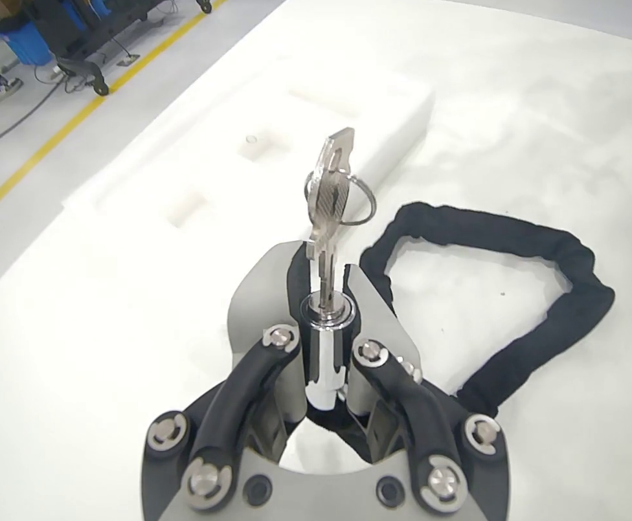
what's the gap in depth from the silver lock cylinder at pixel (326, 326) to pixel (535, 266)
=> 0.142 m
Tell me the distance between the key at pixel (331, 184) and the silver lock cylinder at pixel (326, 326).
=> 0.042 m
Tell me which of the key at pixel (331, 184) and pixel (75, 321) sits nearer to the lens.
=> the key at pixel (331, 184)
Kindly provide the distance between pixel (111, 19) and pixel (629, 270).
=> 2.689 m
Identify whichever of pixel (181, 55) and pixel (59, 386) lies farther from the camera.
=> pixel (181, 55)
Distance from camera to pixel (111, 19) minus distance to pixel (629, 270): what is it?
=> 1.653 m
Pixel (217, 176) is how far from the camera?
=> 0.277 m
